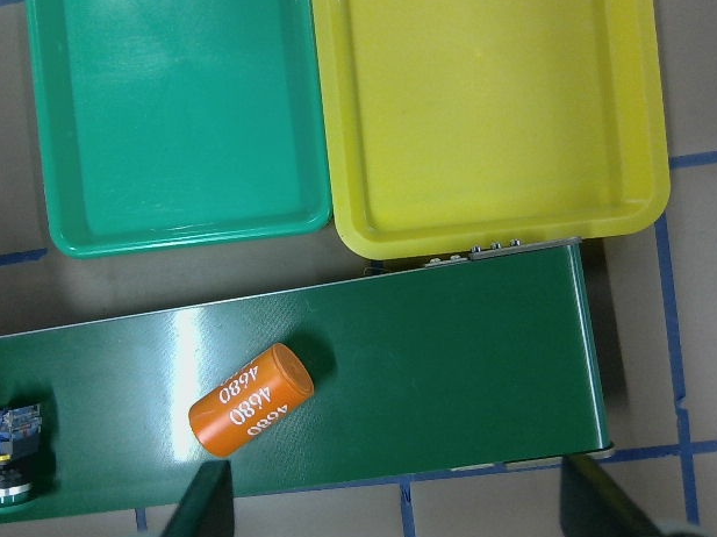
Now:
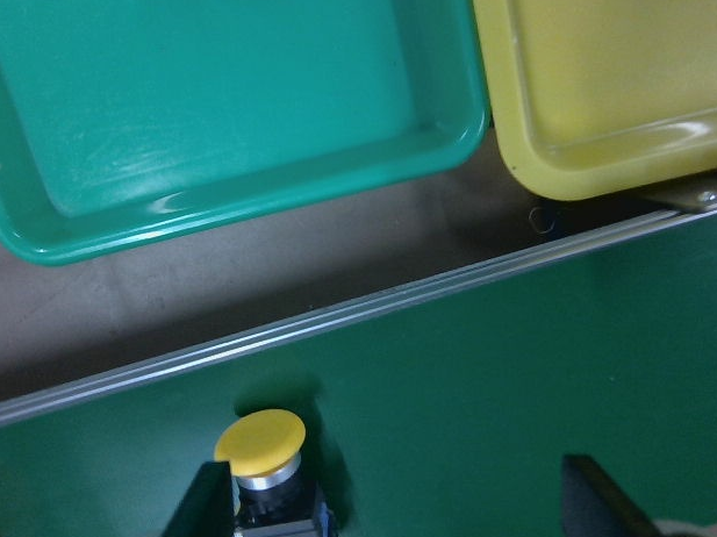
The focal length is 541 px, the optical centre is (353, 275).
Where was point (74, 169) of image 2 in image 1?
[104, 208]
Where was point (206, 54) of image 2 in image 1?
[189, 156]
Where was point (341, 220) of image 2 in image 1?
[250, 258]
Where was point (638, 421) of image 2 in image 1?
[388, 391]
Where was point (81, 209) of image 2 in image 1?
[103, 232]
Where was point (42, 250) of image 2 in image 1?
[75, 248]
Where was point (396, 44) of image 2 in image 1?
[294, 163]
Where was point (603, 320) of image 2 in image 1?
[369, 322]
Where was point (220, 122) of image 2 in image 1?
[190, 193]
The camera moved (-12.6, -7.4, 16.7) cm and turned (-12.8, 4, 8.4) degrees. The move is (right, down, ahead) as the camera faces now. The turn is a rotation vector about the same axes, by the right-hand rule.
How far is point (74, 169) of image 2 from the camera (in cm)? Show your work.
Same point in image 1: (104, 208)
Lens distortion: small
Without the rotation = (104, 208) rotated by (12.8, -4, -8.4) degrees = (26, 119)
Shift in y = 119 - 169 = -50 px
Pixels from centre = 119 - 275 = -156 px
Depth = (focal length × move down - pixels from centre × move ahead) / shift = (541 × (-7.4) - (-156) × 16.7) / (-50) = (-4003.4 - (-2605.2)) / (-50) = -1398.2 / (-50) = 28.0 cm
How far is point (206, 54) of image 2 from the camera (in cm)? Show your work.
Same point in image 1: (189, 156)
Lens distortion: small
Without the rotation = (189, 156) rotated by (12.8, -4, -8.4) degrees = (106, 48)
Shift in x = 106 - 206 = -100 px
Pixels from centre = 106 - 353 = -247 px
Depth = (focal length × move right - pixels from centre × move ahead) / shift = (541 × (-12.6) - (-247) × 16.7) / (-100) = (-6816.6 - (-4124.9)) / (-100) = -2691.7 / (-100) = 26.9 cm
